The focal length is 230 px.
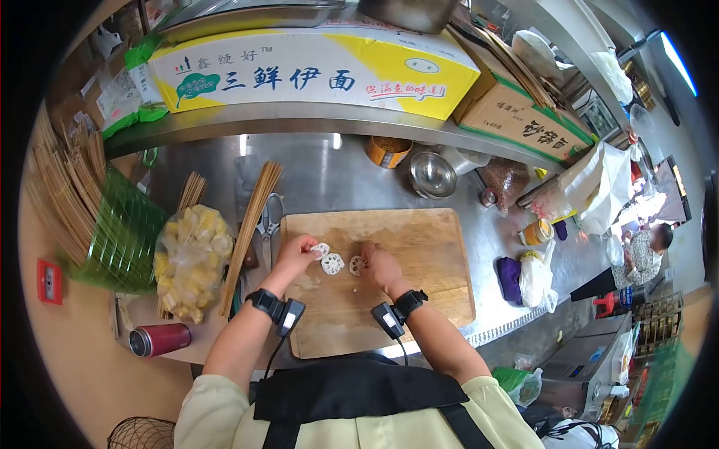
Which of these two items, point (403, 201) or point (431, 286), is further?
point (403, 201)

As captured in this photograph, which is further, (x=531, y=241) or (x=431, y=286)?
(x=531, y=241)

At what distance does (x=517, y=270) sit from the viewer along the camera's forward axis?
661 millimetres

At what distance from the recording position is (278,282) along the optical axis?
36.5 cm

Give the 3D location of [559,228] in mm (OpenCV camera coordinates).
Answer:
(973, -10, 877)

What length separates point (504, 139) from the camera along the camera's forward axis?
1.381 feet

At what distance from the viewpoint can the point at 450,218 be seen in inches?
24.96

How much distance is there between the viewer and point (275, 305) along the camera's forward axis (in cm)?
34.2

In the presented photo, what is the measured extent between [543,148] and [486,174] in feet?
0.978

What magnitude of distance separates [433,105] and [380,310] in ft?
1.220

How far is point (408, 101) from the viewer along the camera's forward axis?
34.0 centimetres

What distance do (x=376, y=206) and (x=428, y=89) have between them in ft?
1.185

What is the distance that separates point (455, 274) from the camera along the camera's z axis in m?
0.585

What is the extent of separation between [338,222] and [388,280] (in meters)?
0.202

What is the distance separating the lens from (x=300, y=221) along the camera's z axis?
52.1cm

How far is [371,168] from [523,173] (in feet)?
1.846

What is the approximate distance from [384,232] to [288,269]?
0.864ft

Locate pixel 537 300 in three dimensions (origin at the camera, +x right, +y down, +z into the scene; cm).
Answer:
(60.1, 25.2, 63.1)

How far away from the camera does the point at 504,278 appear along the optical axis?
645 millimetres

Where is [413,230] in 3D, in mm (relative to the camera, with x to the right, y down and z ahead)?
(114, 0, 578)
